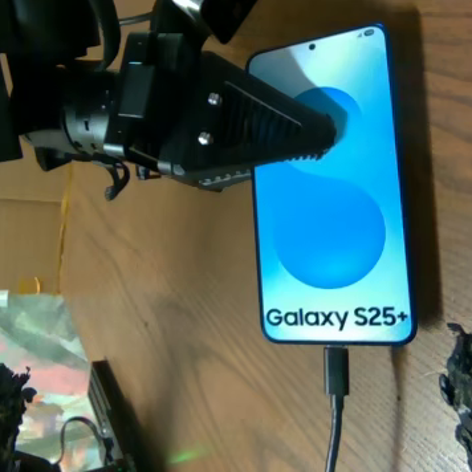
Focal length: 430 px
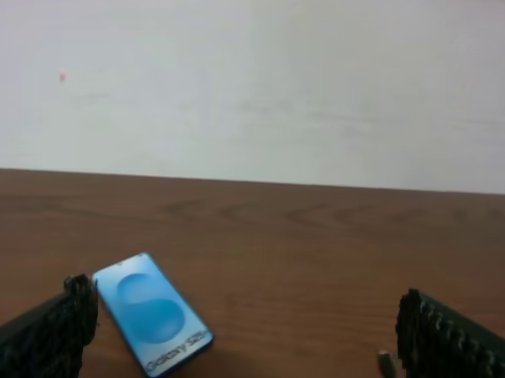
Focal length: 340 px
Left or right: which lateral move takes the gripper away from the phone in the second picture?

right

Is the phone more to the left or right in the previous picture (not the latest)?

right

